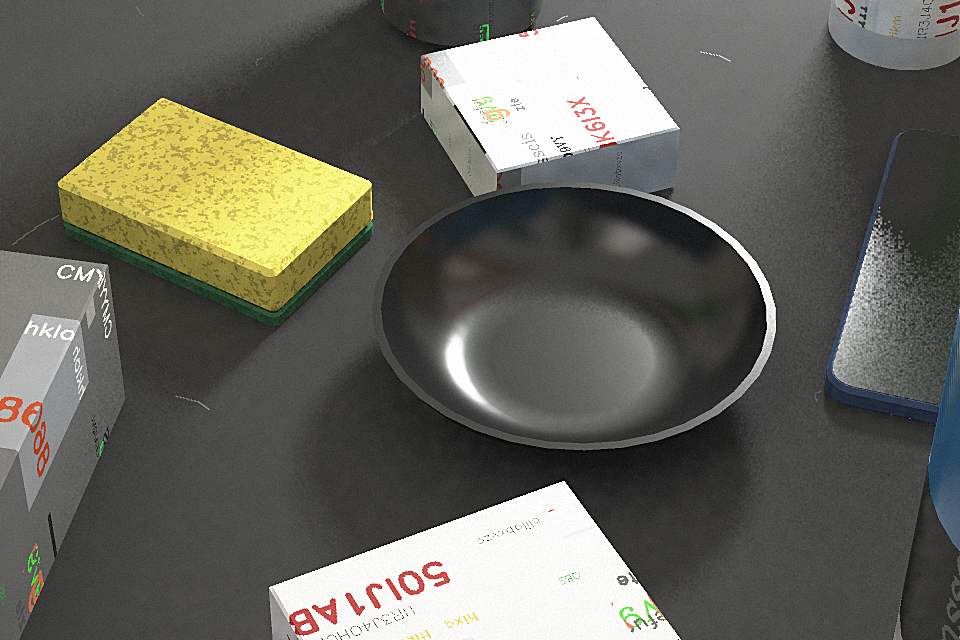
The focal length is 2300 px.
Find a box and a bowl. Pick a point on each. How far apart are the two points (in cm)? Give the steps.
Box: at (548, 112), depth ≈ 83.9 cm
Bowl: at (574, 317), depth ≈ 79.1 cm
Difference across the image ≈ 7.5 cm
Depth difference = 83.9 - 79.1 = 4.8 cm
Distance = √(difference across the image² + depth difference²) = √(7.5² + 4.8²) = 8.9 cm
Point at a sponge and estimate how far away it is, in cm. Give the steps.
Position in the image: (217, 210)
Opposite edges: (93, 153), (342, 263)
Span in pixels = √((342 - 93)² + (263 - 153)²) = 272 px
Physical span ≈ 9.9 cm
Distance = focal length × physical span / span in pixels = 2300 × 9.9 / 272 = 83.7 cm
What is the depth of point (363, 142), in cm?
87.0
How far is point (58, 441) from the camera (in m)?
0.698
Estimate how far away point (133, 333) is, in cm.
78.9
